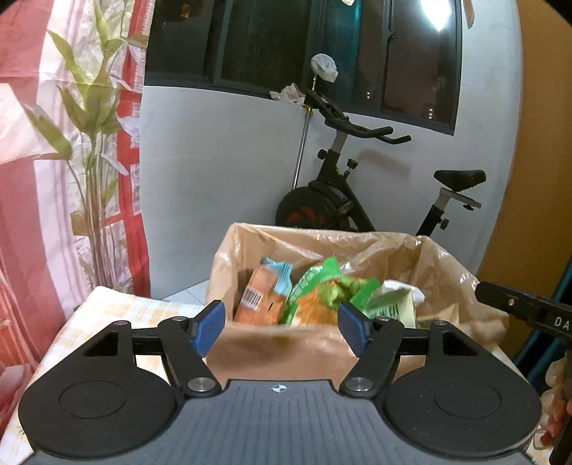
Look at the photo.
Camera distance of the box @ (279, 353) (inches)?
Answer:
6.7
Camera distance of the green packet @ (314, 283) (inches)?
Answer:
11.0
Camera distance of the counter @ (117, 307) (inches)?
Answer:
17.9
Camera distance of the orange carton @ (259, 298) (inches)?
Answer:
10.6
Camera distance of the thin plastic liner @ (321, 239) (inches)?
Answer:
14.1
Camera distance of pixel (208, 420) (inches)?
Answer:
1.8
